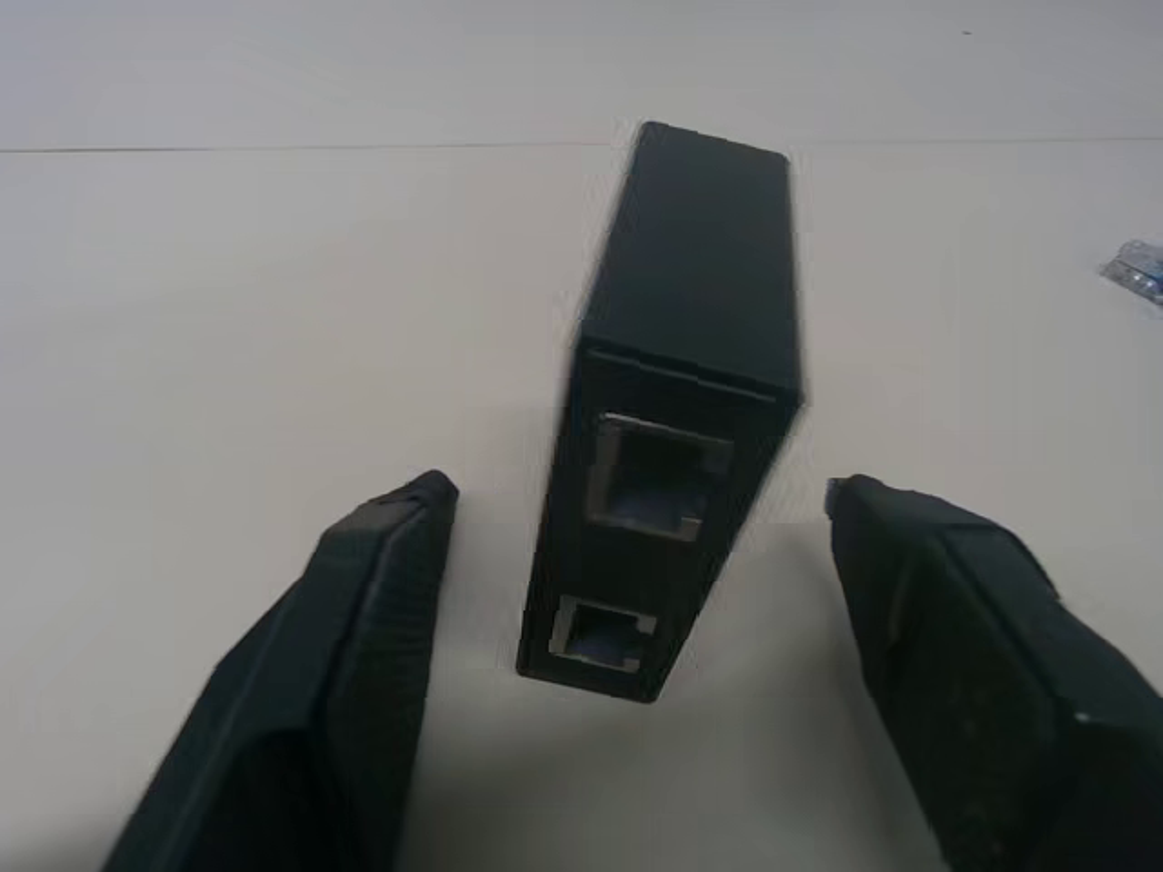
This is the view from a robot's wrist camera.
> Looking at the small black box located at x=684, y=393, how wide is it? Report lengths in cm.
approximately 1.9 cm
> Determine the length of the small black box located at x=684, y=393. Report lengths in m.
approximately 0.072 m
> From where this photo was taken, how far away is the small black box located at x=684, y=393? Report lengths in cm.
approximately 6.1 cm
